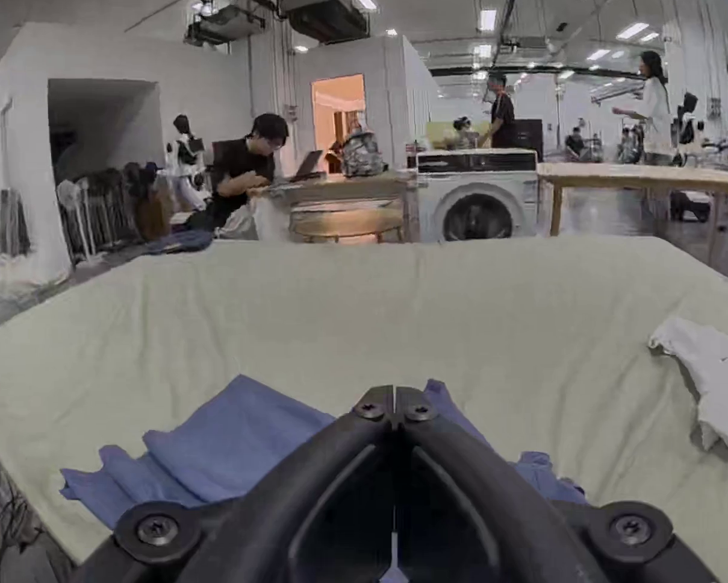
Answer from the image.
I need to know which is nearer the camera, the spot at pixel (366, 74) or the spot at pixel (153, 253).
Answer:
The spot at pixel (153, 253) is nearer the lens.
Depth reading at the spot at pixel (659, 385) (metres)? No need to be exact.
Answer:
That's 0.4 m.
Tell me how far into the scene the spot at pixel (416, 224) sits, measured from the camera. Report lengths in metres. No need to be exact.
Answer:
1.7 m or so.
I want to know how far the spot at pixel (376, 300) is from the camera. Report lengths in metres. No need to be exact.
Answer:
Close to 0.8 m.
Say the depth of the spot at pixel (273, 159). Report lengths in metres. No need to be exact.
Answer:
I'd estimate 2.0 m.
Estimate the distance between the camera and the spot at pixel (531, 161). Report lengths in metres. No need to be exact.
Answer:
The spot at pixel (531, 161) sits about 1.4 m away.
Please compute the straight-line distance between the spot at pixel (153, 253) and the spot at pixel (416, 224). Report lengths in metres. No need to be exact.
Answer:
I'd say 1.2 m.
